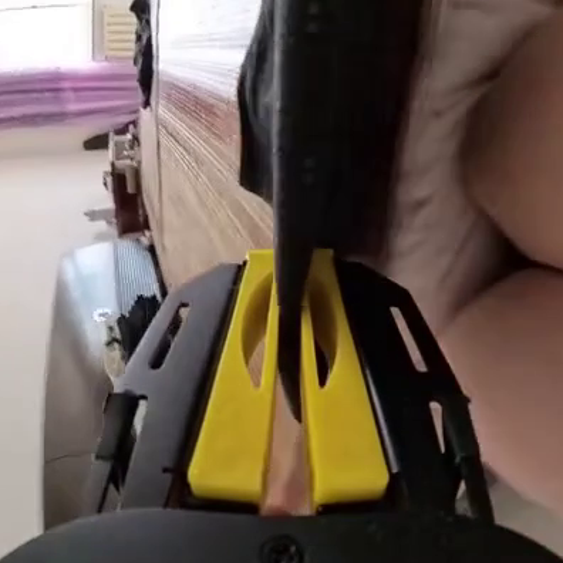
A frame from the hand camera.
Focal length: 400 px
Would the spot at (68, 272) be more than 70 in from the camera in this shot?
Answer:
Yep
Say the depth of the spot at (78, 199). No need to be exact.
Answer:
357 cm
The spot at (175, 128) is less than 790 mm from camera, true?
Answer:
Nope
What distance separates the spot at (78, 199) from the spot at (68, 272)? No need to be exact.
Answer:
140 cm
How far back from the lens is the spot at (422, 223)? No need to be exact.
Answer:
24 cm
